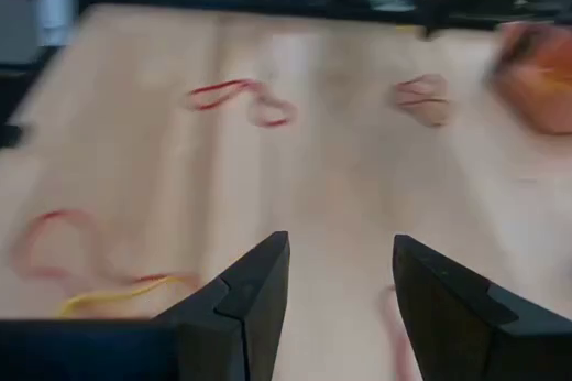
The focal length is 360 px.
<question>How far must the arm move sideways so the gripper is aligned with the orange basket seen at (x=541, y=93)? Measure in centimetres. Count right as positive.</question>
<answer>23.8</answer>
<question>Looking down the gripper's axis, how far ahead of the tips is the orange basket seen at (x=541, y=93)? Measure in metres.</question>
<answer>0.298</answer>
